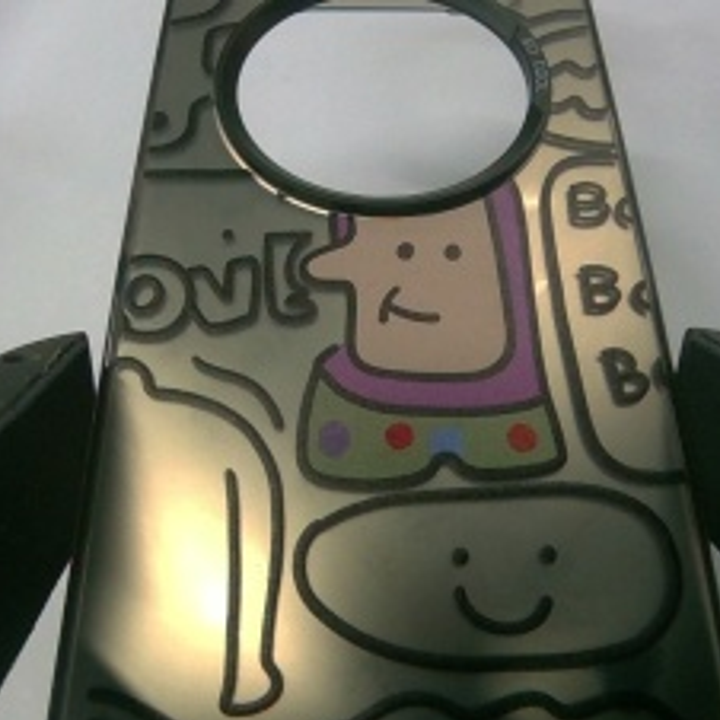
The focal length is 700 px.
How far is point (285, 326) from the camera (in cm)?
8.8
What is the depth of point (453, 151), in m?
0.178
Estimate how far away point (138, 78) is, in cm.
25.5
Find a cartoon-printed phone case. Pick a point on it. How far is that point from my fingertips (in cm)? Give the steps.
Where the fingertips would meet: at (388, 422), depth: about 11.2 cm
Cartoon-printed phone case: at (393, 565), depth: about 7.8 cm
Forward = object depth - fingertip depth = 7.8 - 11.2 = -3.4 cm
Right of the fingertips: about -0.2 cm
Down from the fingertips: about 1.4 cm
Distance = sqrt(forward^2 + right^2 + down^2) = sqrt((-3.4)^2 + (-0.2)^2 + 1.4^2) = 3.7 cm
